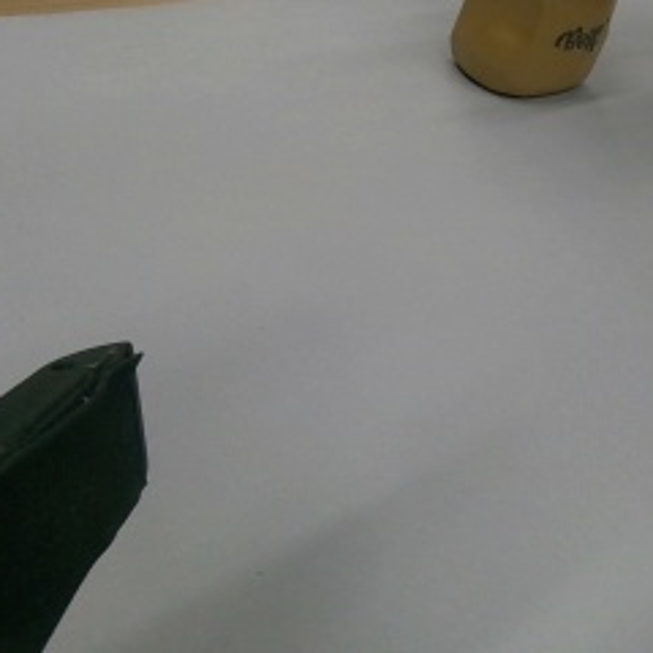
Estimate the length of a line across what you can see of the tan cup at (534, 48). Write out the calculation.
Actual span ≈ 7.9 cm
Edges: (453, 48), (599, 48)
Span in the image = 599 - 453 = 146 px
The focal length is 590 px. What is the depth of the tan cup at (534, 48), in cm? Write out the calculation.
Distance from the camera = focal length * actual span / span in the image = 590 * 7.9 / 146 = 31.9 cm
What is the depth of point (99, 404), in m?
0.074
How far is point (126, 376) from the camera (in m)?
0.080
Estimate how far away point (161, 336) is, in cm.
18.0
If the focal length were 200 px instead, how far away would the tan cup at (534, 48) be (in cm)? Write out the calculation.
Distance from the camera = focal length * actual span / span in the image = 200 * 7.9 / 146 = 10.8 cm
